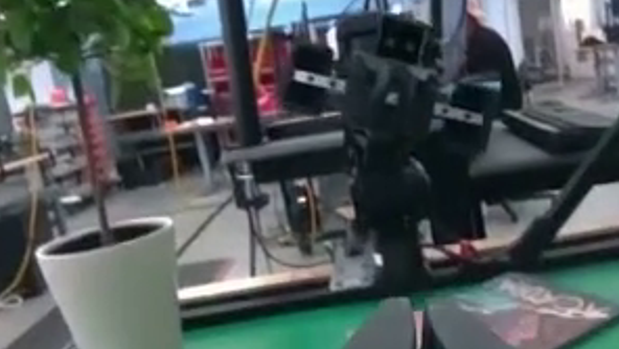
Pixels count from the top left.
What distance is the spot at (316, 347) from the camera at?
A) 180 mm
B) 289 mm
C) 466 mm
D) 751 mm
D
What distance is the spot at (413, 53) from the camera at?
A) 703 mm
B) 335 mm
A
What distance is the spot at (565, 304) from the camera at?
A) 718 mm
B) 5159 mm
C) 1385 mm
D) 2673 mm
A
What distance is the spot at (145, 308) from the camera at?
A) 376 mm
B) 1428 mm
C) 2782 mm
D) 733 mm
D
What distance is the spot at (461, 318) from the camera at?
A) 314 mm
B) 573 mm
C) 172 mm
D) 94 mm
D
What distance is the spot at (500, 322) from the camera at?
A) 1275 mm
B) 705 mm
B
